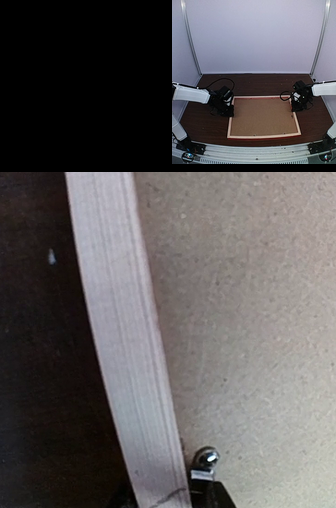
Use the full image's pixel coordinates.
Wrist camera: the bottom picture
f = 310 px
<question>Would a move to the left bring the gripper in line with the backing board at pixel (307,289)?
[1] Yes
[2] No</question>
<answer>2</answer>
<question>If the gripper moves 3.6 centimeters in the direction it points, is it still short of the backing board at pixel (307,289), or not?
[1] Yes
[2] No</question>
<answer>2</answer>
